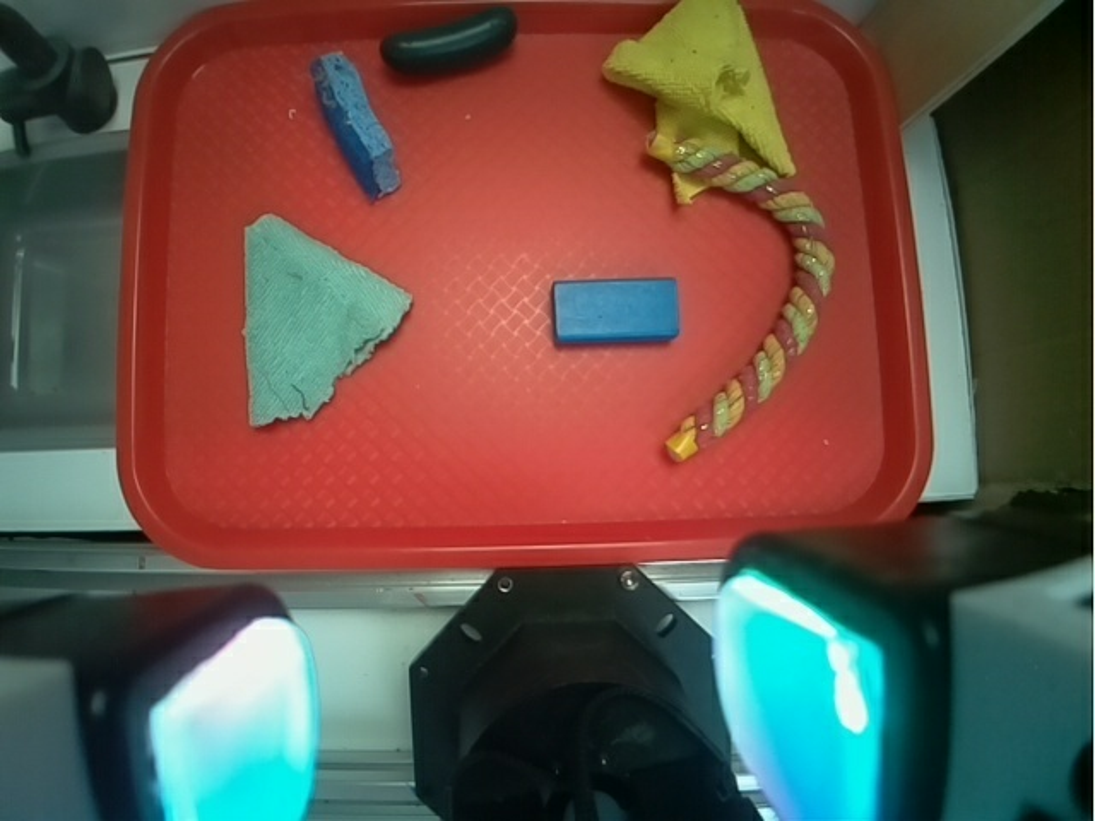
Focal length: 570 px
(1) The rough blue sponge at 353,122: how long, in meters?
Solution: 0.074 meters
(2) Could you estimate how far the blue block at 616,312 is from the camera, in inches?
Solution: 10.9 inches
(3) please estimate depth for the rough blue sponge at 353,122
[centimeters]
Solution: 26.9 centimeters
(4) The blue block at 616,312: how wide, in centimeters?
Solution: 3.1 centimeters
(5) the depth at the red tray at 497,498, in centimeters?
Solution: 28.8 centimeters
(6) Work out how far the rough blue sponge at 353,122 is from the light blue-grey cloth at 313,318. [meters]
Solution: 0.099 meters
